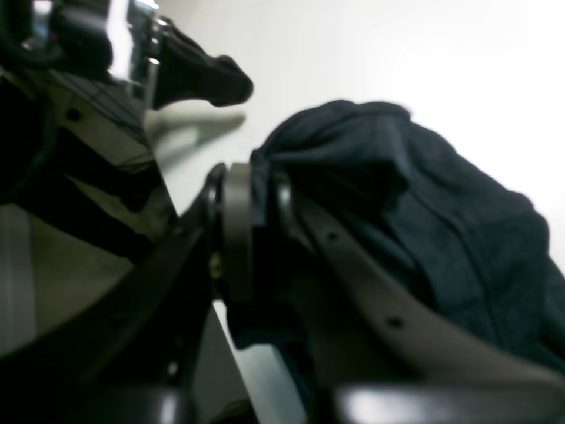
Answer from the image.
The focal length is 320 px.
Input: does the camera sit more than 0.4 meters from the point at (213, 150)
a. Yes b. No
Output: b.
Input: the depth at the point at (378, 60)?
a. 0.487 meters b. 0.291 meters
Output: b.
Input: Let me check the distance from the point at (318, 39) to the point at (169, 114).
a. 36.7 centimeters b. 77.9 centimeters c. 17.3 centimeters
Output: c.
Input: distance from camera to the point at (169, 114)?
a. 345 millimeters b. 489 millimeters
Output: a.
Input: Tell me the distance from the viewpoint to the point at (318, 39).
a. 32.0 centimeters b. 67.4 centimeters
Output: a.
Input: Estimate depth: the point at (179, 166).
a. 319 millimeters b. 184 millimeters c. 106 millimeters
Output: a.
